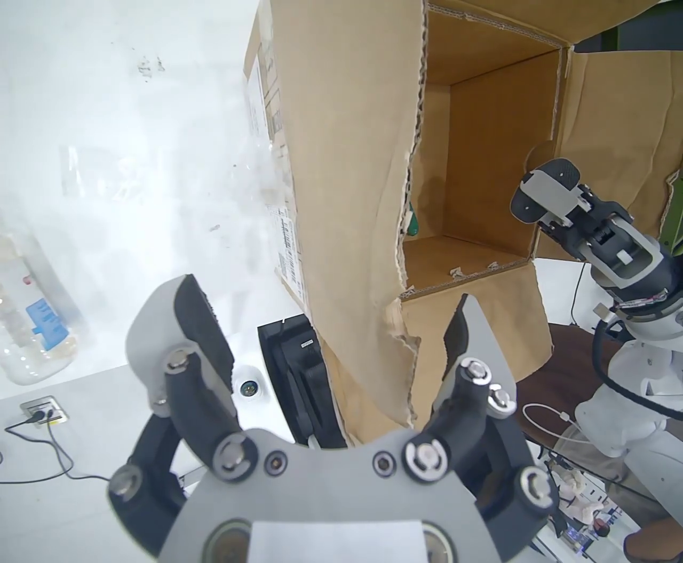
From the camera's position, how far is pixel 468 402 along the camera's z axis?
73 millimetres

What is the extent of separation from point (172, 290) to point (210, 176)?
23.5cm

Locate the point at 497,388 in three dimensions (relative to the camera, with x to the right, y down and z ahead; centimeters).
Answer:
(5.4, 3.4, 8.1)

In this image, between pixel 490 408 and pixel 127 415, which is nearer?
pixel 490 408

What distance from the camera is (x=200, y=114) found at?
26.2cm

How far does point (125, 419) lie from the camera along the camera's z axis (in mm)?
893

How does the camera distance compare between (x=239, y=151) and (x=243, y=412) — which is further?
(x=243, y=412)

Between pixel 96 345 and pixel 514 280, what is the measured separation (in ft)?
1.663

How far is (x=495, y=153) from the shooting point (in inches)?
12.74

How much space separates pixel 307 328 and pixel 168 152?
67.9cm

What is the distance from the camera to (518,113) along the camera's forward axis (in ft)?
0.923

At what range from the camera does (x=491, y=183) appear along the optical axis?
0.340 m

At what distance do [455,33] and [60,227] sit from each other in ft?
1.408

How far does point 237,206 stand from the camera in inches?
12.11

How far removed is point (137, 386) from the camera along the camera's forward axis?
88.6cm

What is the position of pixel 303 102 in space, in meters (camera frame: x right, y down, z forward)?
(-0.015, -0.095, 0.130)
